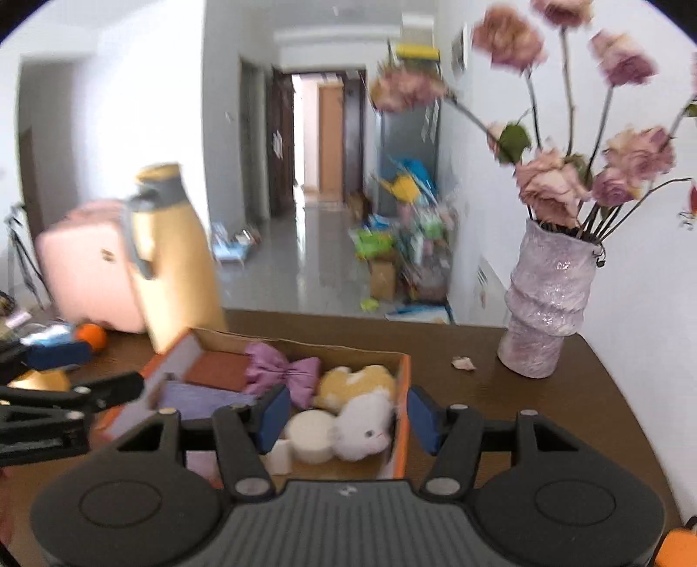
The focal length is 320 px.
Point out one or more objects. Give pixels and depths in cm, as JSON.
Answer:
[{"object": "plush toy", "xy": [364, 425], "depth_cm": 31.7}, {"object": "counter", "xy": [523, 393], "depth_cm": 43.1}, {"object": "petal scrap", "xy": [464, 363], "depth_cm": 48.5}]

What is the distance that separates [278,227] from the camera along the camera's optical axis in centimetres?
369.6

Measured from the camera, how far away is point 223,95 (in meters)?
2.335

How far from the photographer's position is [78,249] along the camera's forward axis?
0.429 metres

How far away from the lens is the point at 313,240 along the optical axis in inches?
131.60

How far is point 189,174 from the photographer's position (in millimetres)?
2320

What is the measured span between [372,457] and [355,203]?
378.0 cm

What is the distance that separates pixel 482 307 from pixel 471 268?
30.8 centimetres

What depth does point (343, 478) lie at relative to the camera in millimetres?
318

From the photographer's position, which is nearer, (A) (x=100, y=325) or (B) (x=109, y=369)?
(B) (x=109, y=369)

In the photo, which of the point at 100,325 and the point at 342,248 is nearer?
the point at 100,325

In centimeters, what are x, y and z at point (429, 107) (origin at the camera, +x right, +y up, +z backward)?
(67.8, 177.0, -229.9)

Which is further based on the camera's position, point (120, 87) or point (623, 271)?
point (120, 87)

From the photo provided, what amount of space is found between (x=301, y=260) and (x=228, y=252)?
67.8 cm

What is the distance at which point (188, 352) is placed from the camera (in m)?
0.432

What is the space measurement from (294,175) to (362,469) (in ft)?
15.032

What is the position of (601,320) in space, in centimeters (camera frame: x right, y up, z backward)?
(50.9, -1.1, -50.9)

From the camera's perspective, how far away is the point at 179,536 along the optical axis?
39mm
